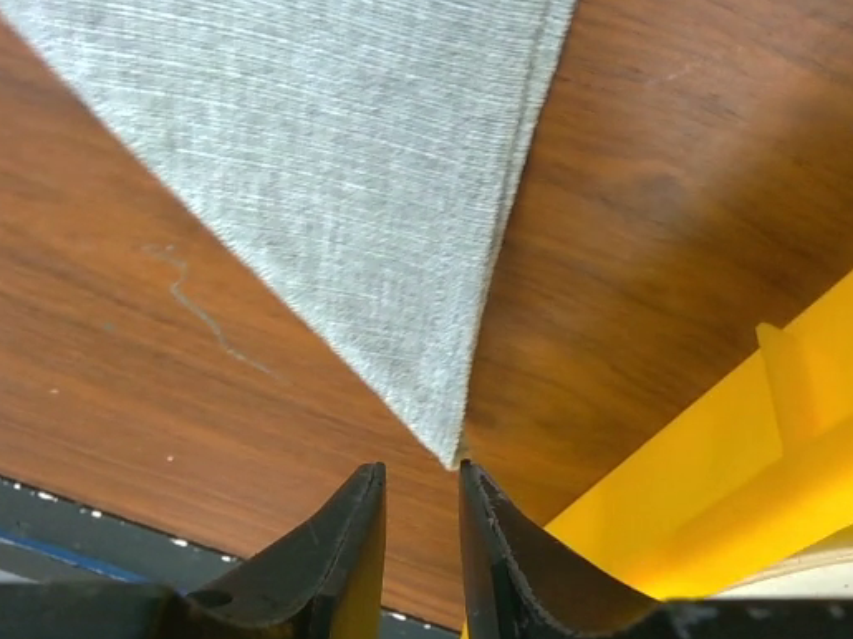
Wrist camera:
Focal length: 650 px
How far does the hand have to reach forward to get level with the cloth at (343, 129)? 5.3 cm.
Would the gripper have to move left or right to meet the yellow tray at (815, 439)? Should be right.
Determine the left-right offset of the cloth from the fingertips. Just about 1.7 cm left.
